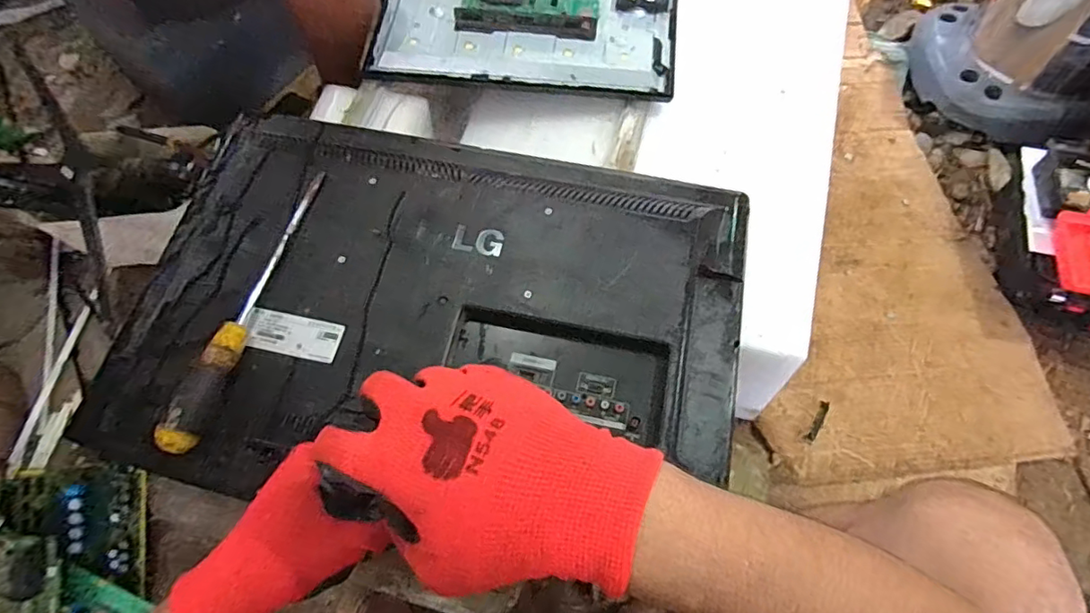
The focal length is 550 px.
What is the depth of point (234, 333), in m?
0.511
